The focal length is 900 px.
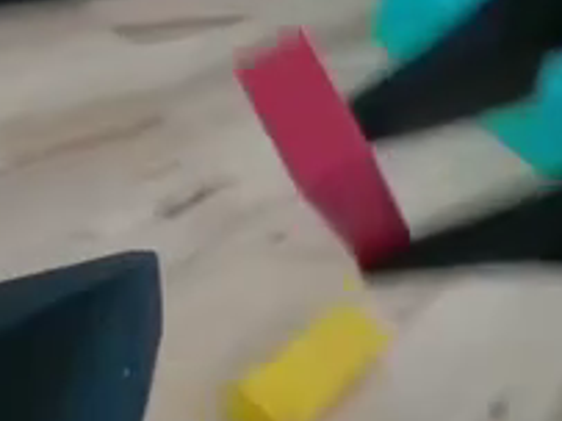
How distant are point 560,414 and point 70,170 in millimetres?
234

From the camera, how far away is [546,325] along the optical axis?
0.44 meters

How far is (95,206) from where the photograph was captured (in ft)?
1.21

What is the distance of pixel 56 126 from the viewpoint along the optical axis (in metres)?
0.39

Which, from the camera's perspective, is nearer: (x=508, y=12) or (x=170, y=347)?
(x=508, y=12)

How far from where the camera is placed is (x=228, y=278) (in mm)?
370

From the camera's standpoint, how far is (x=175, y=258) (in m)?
0.36

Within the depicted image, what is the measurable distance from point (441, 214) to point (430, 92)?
0.886 feet

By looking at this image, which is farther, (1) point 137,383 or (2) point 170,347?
(2) point 170,347

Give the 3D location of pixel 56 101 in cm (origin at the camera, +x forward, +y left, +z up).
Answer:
(40.6, 10.1, 5.0)

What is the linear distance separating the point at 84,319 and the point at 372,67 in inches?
19.40

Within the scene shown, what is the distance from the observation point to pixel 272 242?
0.40 m

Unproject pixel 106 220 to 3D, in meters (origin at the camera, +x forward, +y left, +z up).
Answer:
(0.364, 0.070, -0.003)

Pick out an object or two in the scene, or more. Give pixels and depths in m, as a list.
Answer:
- yellow bar [300, 375]: 0.327 m

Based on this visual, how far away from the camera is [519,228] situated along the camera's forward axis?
0.641 feet

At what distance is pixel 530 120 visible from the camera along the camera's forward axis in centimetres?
55.1

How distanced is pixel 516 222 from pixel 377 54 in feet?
1.30
